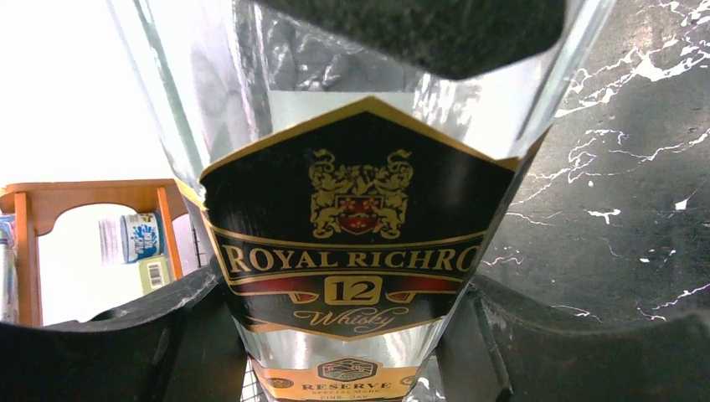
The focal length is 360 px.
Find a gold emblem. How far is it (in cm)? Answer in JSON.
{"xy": [358, 198], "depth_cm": 6.1}
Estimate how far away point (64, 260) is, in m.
0.42
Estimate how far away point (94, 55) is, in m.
0.56
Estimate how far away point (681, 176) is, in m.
0.19
